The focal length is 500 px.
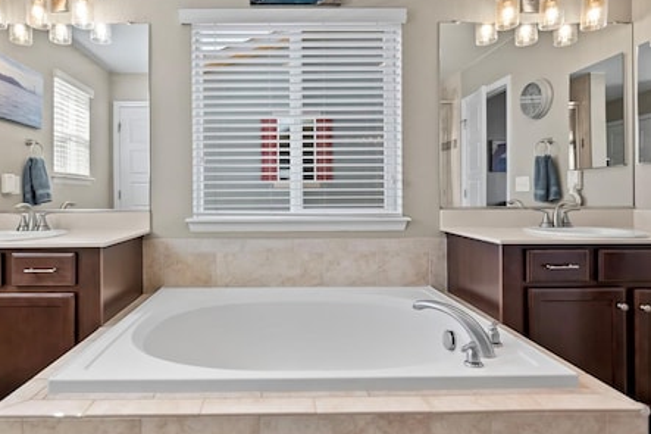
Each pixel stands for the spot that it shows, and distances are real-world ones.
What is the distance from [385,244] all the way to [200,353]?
1137 mm

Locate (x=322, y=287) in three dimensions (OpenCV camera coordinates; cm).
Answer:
(-2, 37, 268)

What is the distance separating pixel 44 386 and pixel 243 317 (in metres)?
1.06

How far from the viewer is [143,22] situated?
2.58m

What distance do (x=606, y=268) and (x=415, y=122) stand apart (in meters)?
1.13

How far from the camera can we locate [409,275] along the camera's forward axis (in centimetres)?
277

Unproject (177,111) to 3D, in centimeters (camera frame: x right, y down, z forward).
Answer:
(-81, -58, 262)

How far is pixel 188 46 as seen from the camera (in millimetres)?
2610

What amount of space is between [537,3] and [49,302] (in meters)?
2.86

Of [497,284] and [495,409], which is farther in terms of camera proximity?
[497,284]

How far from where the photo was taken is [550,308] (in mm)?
2209

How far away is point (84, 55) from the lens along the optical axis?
8.40 feet

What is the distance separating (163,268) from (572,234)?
2.02m

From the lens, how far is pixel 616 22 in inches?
113

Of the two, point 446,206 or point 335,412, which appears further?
point 446,206

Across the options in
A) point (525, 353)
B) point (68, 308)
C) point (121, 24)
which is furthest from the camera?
point (121, 24)

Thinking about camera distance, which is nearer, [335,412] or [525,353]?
[335,412]

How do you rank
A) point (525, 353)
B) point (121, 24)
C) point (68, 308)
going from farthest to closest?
point (121, 24) > point (68, 308) > point (525, 353)

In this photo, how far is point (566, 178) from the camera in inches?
112

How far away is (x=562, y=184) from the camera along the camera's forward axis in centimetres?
284

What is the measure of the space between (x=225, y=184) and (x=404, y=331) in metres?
1.20

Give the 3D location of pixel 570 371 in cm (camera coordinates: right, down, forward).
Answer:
(69, 44, 150)

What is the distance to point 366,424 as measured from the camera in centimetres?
129
